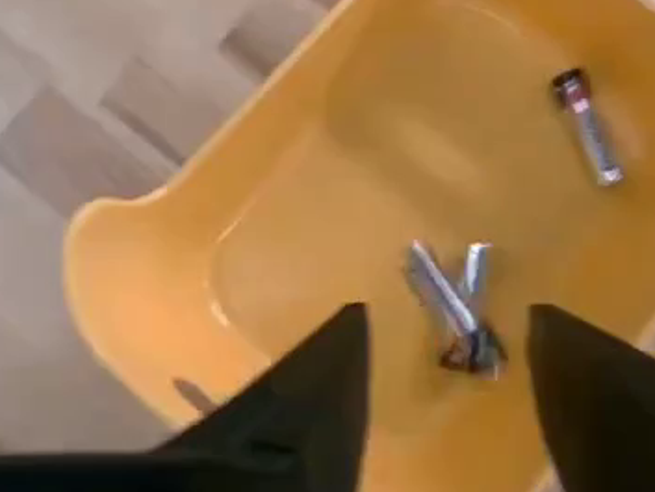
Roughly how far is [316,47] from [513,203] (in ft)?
0.329

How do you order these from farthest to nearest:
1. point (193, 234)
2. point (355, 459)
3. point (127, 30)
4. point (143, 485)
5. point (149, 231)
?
point (127, 30) → point (193, 234) → point (149, 231) → point (355, 459) → point (143, 485)

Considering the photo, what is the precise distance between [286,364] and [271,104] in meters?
0.147

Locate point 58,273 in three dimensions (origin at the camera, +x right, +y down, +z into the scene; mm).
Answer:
(-104, 11, 250)

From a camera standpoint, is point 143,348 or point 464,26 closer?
point 143,348

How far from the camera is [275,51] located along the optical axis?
0.836 ft

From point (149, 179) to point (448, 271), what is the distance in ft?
0.412

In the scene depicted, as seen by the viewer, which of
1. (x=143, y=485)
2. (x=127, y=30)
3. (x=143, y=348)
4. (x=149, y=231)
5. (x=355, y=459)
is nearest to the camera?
(x=143, y=485)

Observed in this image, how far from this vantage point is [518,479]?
16.7cm

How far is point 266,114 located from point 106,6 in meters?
0.102

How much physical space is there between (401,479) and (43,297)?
0.508ft

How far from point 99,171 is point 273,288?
85 millimetres

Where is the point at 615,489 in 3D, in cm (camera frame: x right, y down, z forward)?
(3.5, 3.0, 7.1)

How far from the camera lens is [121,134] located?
0.255 metres

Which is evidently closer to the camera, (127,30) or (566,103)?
(566,103)

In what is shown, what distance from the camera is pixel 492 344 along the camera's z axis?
0.760ft

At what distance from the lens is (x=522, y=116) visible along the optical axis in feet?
0.798

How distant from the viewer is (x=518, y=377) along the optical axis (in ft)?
0.743

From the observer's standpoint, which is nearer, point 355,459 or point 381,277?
point 355,459

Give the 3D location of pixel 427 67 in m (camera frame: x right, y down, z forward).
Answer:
(0.042, -0.075, 0.248)

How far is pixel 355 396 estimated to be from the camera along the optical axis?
0.278 ft

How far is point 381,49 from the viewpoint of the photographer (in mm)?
246

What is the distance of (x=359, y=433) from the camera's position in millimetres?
91
